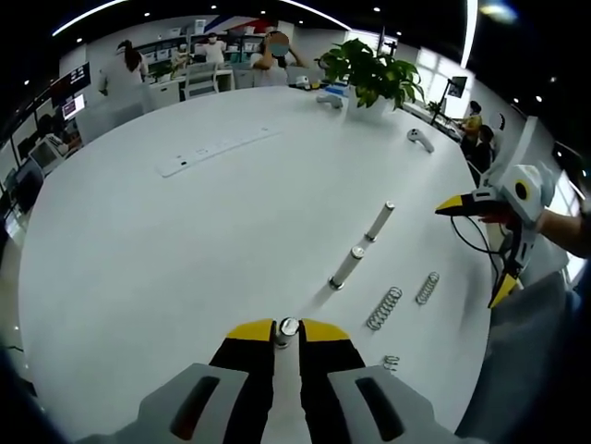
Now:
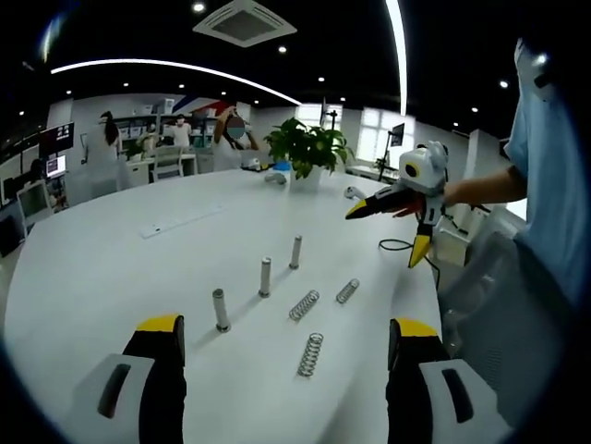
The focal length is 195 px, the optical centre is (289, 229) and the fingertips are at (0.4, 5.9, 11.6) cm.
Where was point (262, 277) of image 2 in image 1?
[341, 267]
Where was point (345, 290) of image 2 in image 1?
[425, 288]
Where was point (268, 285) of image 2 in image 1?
[345, 276]
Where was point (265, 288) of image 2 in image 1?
[340, 278]
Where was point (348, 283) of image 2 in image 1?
[428, 277]
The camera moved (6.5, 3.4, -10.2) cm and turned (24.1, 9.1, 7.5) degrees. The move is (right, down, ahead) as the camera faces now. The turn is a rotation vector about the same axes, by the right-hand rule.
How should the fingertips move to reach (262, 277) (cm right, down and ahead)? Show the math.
Same point in image 1: (341, 267)
Lens distortion: small
With the camera's turn undone = (341, 267) rotated by (-24.1, -9.1, -7.5) degrees = (326, 356)
Parallax in y = 356 - 277 = 79 px
Pixels from centre = 356 - 229 = 127 px
Depth = (focal length × move down - pixels from centre × move ahead) / parallax = (195 × 3.4 - 127 × (-10.2)) / 79 = (663 - (-1295.4)) / 79 = 1958.4 / 79 = 24.8 cm
Right of the camera ≈ -3.5 cm
Down from the camera ≈ 6.4 cm
Offset = (right, down, depth) - fingertips = (-3.5, 6.4, 24.8) - (0.4, 5.9, 11.6) = (-3.9, 0.5, 13.2) cm
Would the fingertips close on that exact spot? no
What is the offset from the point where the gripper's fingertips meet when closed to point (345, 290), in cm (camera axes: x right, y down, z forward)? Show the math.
Same point in image 1: (425, 288)
Lens distortion: too large to triangulate
Estimated depth ≈ 26.7 cm
Right of the camera ≈ 8.2 cm
Down from the camera ≈ 9.0 cm
Offset = (right, down, depth) - fingertips = (8.2, 9.0, 26.7) - (0.4, 5.9, 11.6) = (7.8, 3.1, 15.1) cm
Would the fingertips close on that exact spot? no
